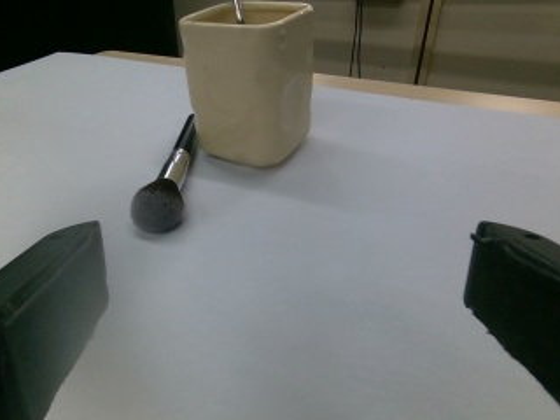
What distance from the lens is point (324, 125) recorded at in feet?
1.216

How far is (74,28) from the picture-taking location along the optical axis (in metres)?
1.026

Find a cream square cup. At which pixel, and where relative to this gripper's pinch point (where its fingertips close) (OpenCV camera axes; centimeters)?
(251, 81), offset (-2.0, -9.4, 14.5)

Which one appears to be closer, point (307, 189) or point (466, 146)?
point (307, 189)

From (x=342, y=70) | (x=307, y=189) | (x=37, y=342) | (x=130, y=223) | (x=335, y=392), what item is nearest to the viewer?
(x=37, y=342)

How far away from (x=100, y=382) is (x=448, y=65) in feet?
4.972

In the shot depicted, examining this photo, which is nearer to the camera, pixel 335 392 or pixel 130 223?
pixel 335 392

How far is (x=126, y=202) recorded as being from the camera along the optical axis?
0.908ft

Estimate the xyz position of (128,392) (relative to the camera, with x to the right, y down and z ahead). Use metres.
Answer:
(-0.067, 0.081, 0.163)

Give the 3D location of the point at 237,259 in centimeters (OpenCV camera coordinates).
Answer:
(-2.6, 3.0, 22.8)

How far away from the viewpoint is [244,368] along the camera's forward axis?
0.173m

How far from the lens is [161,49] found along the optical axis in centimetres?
134.6

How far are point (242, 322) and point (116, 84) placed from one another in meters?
0.414

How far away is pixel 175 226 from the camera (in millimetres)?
253

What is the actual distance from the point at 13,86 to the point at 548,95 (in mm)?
1502

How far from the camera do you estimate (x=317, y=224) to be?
0.253 m

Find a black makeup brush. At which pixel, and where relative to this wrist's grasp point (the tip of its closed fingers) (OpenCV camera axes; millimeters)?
(167,182), offset (-77, -25, 139)

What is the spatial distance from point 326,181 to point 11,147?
306 mm

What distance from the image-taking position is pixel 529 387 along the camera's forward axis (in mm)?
166
